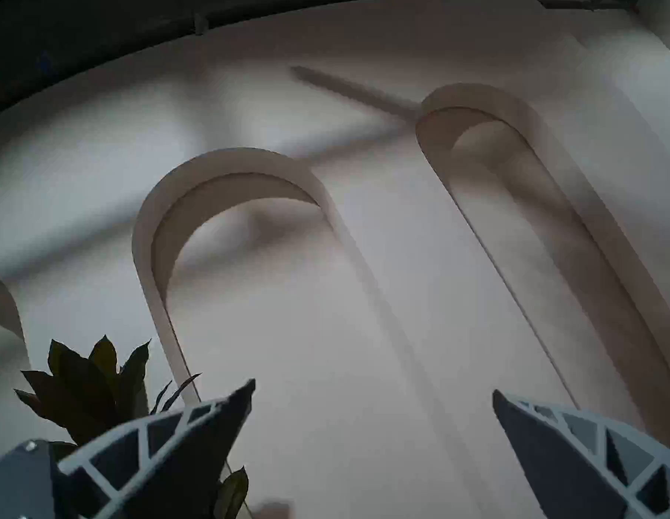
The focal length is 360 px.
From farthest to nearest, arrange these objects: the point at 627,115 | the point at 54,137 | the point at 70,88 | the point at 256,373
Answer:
the point at 627,115 → the point at 70,88 → the point at 54,137 → the point at 256,373

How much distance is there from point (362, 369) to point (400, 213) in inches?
26.57

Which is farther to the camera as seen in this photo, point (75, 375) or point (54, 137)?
point (54, 137)

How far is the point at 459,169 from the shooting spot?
189.9cm

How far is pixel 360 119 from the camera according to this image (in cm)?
171.8

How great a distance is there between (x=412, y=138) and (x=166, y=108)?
3.701ft

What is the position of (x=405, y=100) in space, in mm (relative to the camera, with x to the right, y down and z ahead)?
(340, -800, 1796)

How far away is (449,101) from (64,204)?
1936 millimetres

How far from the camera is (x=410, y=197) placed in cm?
156.5

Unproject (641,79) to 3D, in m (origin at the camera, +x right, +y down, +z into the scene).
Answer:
(2.541, -1.589, 2.519)

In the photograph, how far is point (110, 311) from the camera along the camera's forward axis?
1.28 metres

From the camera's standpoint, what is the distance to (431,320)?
4.449 feet

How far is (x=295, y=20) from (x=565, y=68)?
5.470 feet

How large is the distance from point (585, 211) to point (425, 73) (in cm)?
113.8

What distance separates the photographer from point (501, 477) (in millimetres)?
1142

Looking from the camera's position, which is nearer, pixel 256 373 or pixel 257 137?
pixel 256 373

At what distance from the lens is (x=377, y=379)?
1.42m

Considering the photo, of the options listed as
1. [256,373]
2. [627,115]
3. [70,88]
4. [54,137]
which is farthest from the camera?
[627,115]

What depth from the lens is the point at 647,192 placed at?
1718mm

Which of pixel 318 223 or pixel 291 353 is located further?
pixel 318 223

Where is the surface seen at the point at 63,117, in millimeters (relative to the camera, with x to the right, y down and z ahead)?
(-1273, -676, 1611)

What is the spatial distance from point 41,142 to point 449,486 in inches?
90.75

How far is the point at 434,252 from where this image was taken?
146.9 cm
